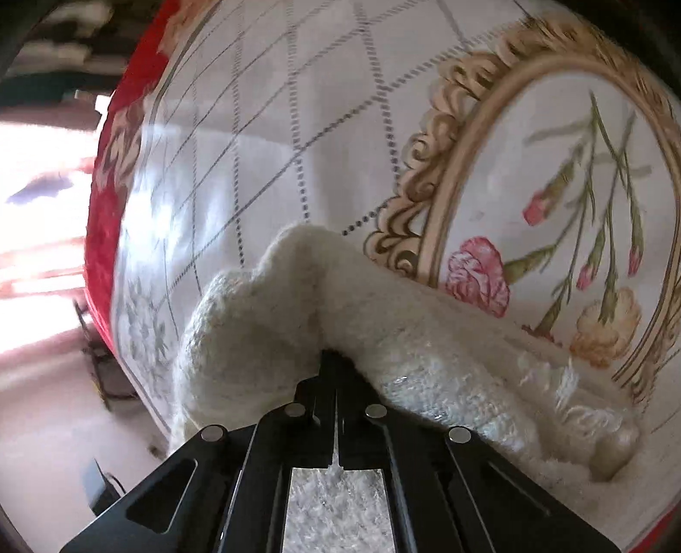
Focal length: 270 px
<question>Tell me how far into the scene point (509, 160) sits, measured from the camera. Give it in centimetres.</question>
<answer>Close to 11.8 centimetres.</answer>
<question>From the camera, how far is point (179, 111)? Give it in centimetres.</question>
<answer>Roughly 24.7 centimetres from the viewpoint.</answer>
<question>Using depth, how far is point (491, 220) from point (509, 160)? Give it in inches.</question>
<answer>Just about 1.5 inches.</answer>
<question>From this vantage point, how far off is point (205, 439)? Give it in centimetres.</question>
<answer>About 5.7 centimetres.</answer>
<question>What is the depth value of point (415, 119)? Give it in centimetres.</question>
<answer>The camera is 13.9 centimetres from point (415, 119).</answer>
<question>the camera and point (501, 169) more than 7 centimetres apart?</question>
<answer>yes</answer>
